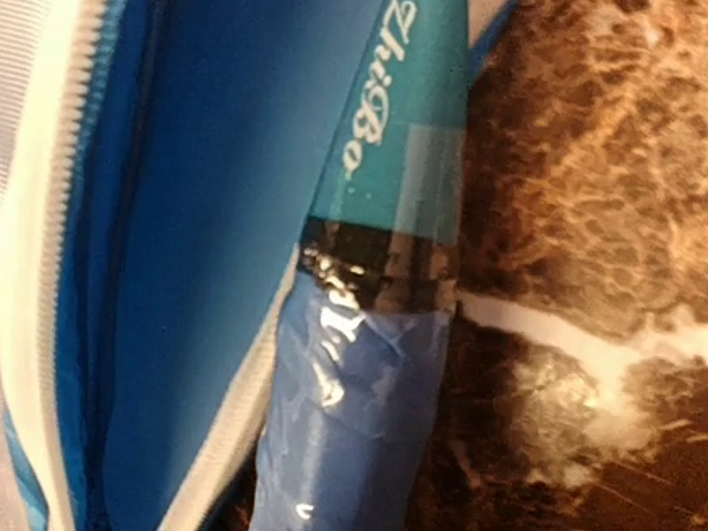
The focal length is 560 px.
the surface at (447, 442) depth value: 10 cm.
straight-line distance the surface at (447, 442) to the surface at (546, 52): 7 cm.
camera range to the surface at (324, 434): 7 cm.
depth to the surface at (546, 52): 8 cm.
